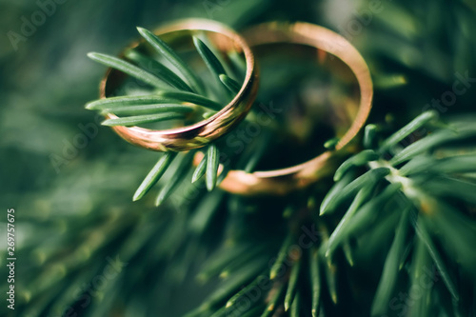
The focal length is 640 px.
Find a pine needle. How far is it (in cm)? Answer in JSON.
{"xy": [143, 119], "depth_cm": 7.1}
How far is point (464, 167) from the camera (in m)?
0.07
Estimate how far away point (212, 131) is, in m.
0.07
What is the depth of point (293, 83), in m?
0.10
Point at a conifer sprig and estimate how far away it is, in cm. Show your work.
Pixel: (168, 102)
Opposite edges: (147, 29), (192, 182)
Apparent size = √((192 - 147)² + (182 - 29)²) = 159 px
Physical size ≈ 1.8 cm
Depth = focal length · physical size / apparent size = 640 · 1.8 / 159 = 7.2 cm
